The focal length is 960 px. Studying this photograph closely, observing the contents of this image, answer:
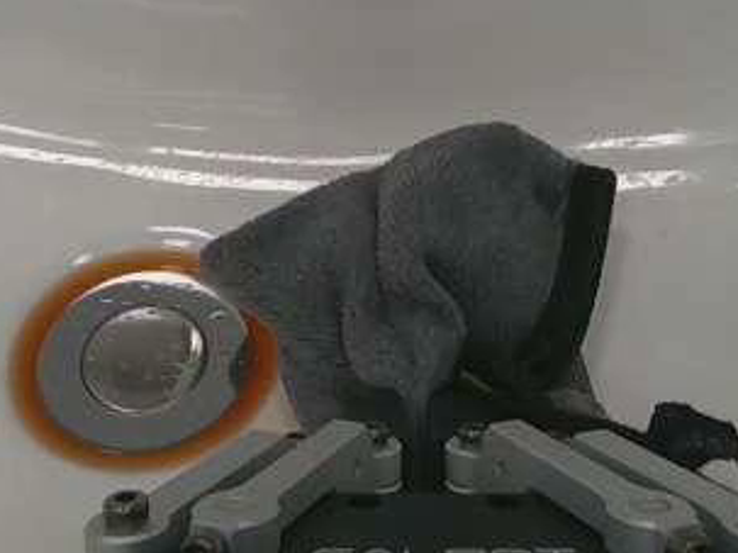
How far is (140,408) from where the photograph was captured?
266mm

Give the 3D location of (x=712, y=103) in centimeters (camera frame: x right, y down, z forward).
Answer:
(9.8, -4.9, 26.6)

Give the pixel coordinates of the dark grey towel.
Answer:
[425,261]

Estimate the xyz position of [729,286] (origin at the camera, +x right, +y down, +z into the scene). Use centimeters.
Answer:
(9.8, 0.2, 26.0)

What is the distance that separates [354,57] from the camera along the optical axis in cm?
26.9

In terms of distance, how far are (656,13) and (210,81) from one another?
12.9 cm

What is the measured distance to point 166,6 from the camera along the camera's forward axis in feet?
0.875

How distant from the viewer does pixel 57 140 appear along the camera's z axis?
0.961 ft

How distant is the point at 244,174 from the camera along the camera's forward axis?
0.288 meters

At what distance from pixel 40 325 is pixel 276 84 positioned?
3.90 inches

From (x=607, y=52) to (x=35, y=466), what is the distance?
0.194 meters

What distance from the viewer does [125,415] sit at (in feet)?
0.868

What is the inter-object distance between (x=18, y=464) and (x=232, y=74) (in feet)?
0.409

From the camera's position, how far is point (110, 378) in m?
0.270

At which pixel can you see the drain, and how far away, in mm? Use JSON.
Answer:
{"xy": [144, 359], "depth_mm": 273}

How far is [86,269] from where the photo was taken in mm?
285
